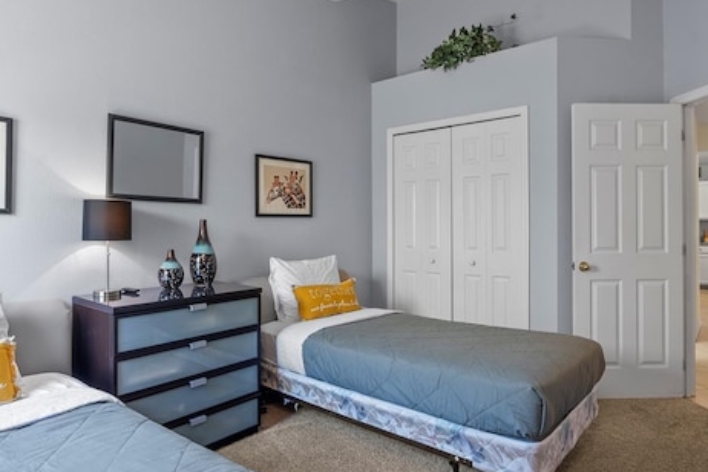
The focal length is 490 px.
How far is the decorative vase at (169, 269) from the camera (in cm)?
291.2
